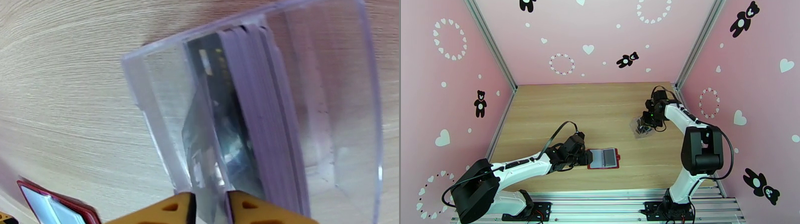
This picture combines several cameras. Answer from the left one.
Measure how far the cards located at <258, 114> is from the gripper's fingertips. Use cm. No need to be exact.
The gap is 4 centimeters.
